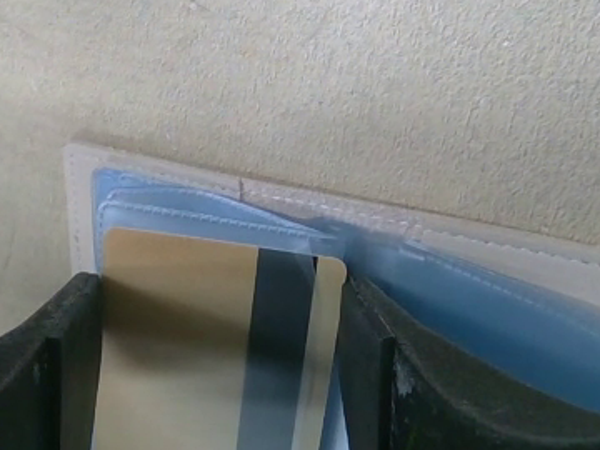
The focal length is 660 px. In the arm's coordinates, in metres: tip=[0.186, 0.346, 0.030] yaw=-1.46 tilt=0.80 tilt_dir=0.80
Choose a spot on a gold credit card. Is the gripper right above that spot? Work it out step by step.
Gold credit card: pixel (185, 395)
Where the gripper would land: (222, 288)
Error right in the image ~ -0.005 m
Error up in the image ~ -0.026 m
Image right, in the arm's axes = (cos(yaw), sin(yaw)) = (cos(-1.46), sin(-1.46)) = (0.111, -0.994)
Image up, in the arm's axes = (-sin(yaw), cos(yaw)) = (0.994, 0.111)
Move = error right * image right + error up * image up = -0.005 * (0.111, -0.994) + (-0.026) * (0.994, 0.111) = (-0.026, 0.002) m
Target = tip + move = (0.186, 0.346) + (-0.026, 0.002) = (0.160, 0.348) m
Length of the move = sqrt((-0.026)**2 + 0.002**2) = 0.026 m
Lined up (within 0.02 m)? 0.026 >= 0.02, so no
